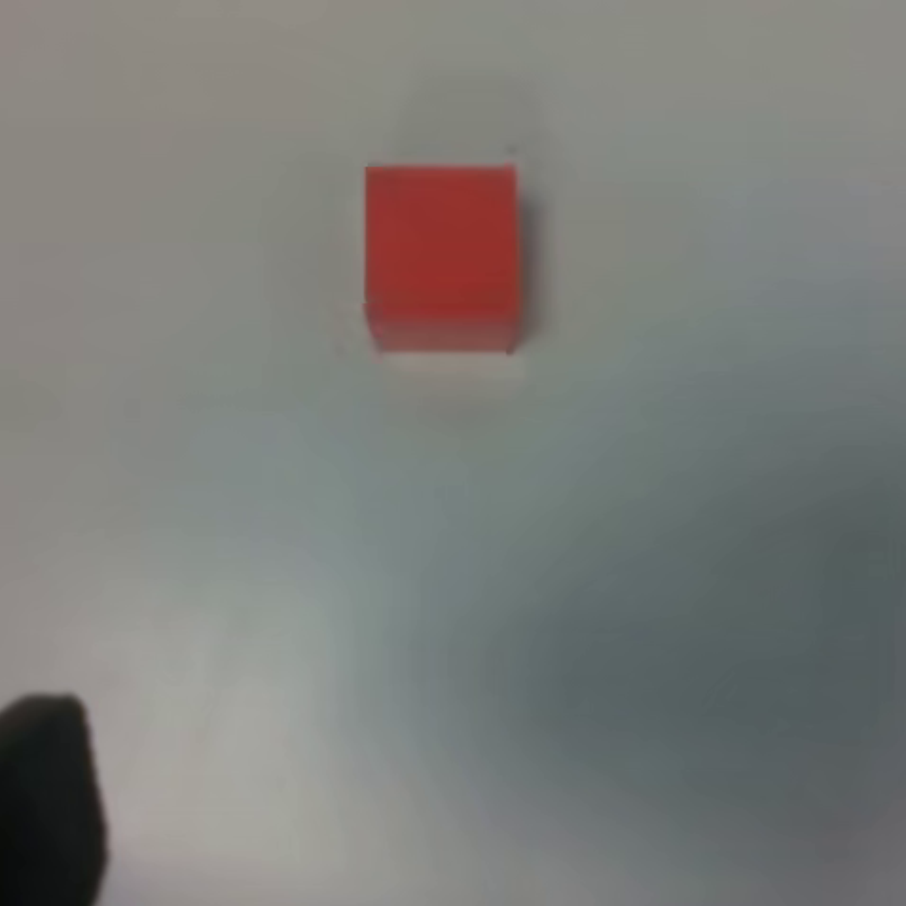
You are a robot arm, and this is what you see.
1. The red block at column 442, row 258 is how far from the camera?
about 10.6 inches
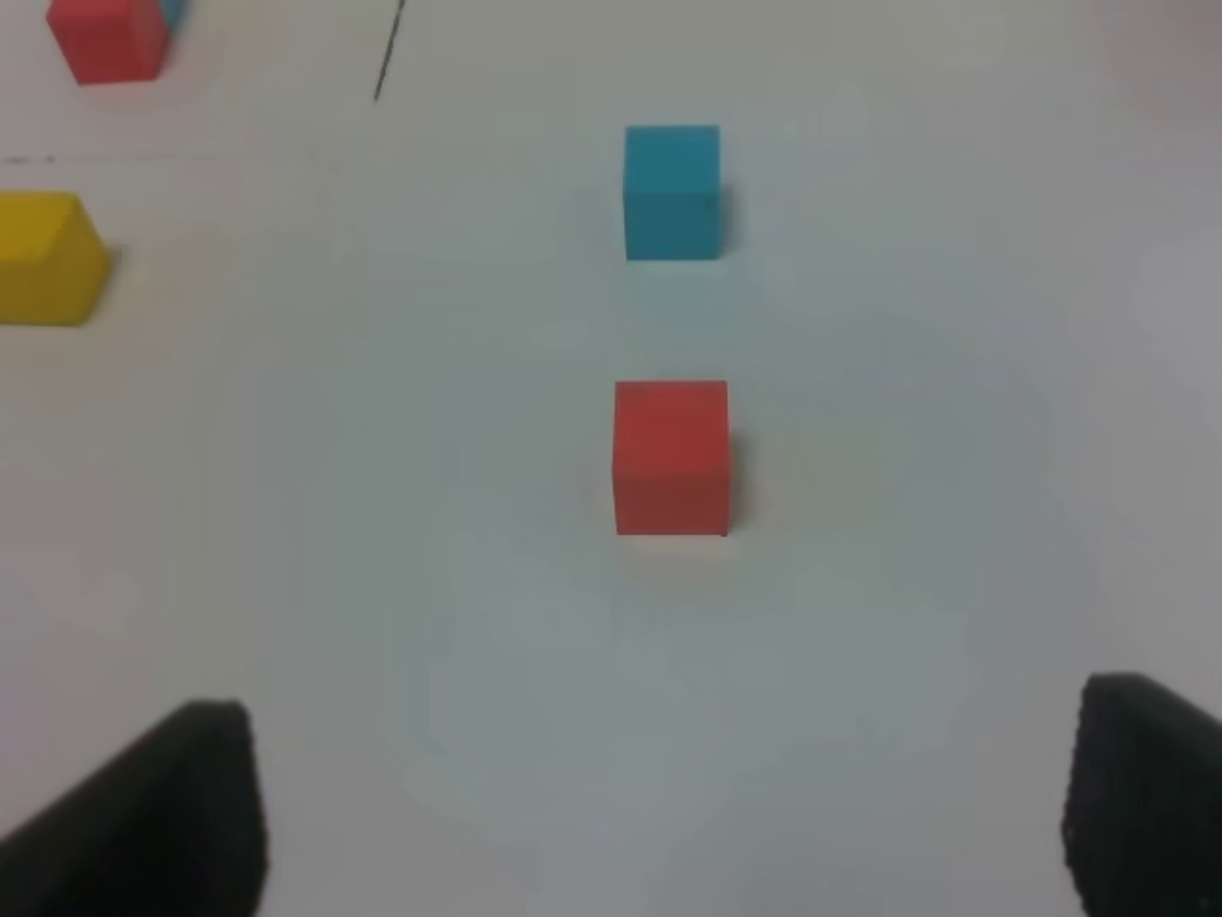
2. The red block at column 671, row 453 is how far from the camera?
about 14.2 inches
